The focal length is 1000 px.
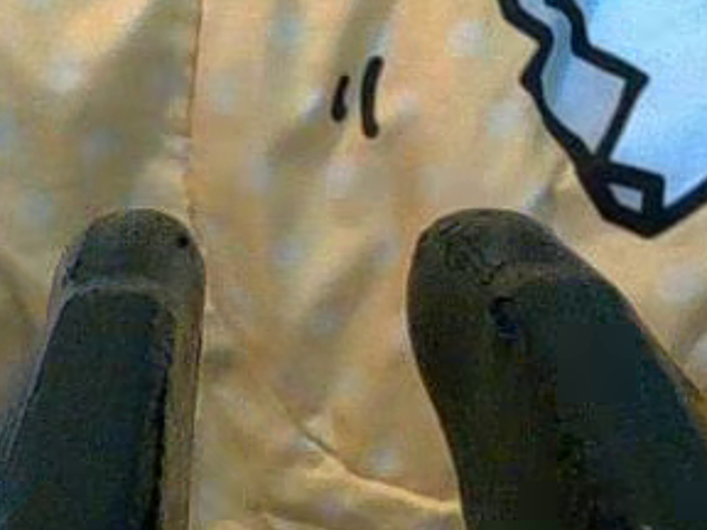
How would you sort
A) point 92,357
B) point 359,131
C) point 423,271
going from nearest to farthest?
point 92,357
point 423,271
point 359,131

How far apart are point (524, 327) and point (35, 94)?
24.2 centimetres

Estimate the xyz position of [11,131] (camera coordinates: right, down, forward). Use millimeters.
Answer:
(-104, -40, 288)

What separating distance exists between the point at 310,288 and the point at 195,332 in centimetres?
20.7

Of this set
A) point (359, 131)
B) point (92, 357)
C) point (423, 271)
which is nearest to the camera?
point (92, 357)

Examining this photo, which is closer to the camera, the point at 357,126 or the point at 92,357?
the point at 92,357

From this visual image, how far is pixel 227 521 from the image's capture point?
0.339 m

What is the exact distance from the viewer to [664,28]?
29.3 centimetres

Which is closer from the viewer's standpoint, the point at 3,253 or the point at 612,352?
the point at 612,352

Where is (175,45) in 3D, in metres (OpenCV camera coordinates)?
(-0.054, -0.066, 0.292)

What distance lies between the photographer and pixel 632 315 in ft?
0.269

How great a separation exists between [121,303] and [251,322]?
0.230 metres

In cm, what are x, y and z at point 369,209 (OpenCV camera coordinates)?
(0.4, -1.6, 28.9)

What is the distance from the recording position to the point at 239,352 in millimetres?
312

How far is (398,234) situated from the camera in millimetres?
288

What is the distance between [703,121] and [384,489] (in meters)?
0.142

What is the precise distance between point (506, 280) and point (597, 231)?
20.4 centimetres

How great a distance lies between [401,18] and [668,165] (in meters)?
0.086

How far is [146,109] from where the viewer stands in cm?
29.3

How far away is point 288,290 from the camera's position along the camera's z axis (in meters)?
0.299

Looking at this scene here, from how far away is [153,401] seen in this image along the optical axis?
0.066 metres

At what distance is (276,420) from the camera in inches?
12.47

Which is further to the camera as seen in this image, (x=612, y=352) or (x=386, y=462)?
(x=386, y=462)
